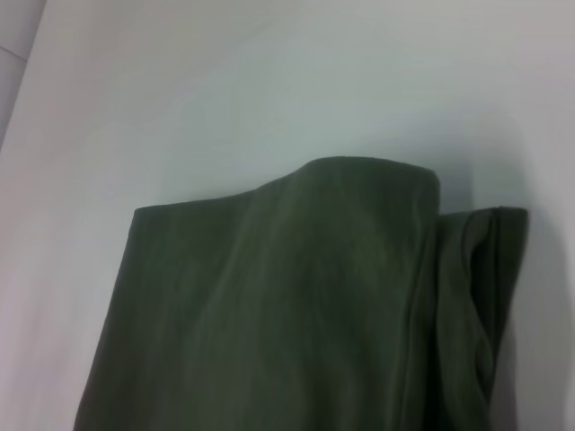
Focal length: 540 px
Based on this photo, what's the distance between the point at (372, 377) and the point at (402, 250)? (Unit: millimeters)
50 mm
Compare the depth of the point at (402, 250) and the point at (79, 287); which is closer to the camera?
The point at (402, 250)
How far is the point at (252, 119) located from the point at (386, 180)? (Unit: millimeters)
166 mm
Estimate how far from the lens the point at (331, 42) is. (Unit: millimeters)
340 mm
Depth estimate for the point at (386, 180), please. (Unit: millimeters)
228 mm
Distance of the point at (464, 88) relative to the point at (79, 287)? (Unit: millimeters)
360 mm
